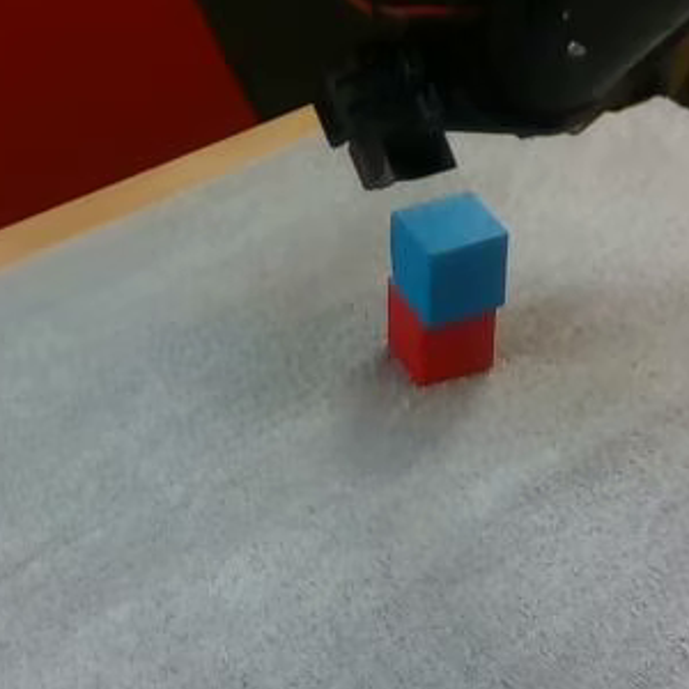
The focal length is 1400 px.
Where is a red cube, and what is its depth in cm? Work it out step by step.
Pixel: (442, 347)
Edge pixels: (389, 335), (492, 335)
Size in pixels = 492 − 389 = 103 px
Actual size ≈ 4.9 cm
Depth = focal length × actual size ÷ size in pixels = 1400 × 4.9 ÷ 103 = 66.6 cm
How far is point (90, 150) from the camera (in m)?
1.14
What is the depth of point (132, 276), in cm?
73.2
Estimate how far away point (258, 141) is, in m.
0.84
